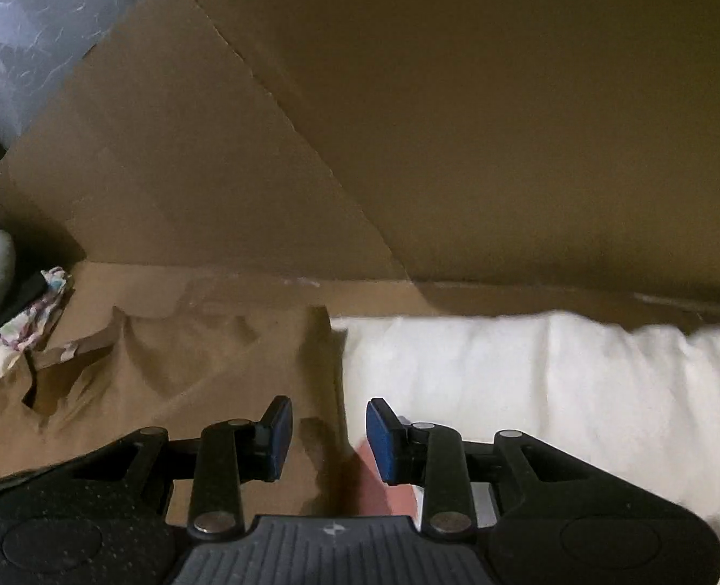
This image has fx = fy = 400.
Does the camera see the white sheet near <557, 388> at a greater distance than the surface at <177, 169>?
No.
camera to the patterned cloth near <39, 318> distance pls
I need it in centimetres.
~44 centimetres.
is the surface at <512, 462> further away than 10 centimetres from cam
No.
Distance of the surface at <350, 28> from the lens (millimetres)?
~106 millimetres.
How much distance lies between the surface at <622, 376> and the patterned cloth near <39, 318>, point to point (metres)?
~0.64 metres.
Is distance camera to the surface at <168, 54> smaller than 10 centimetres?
No.
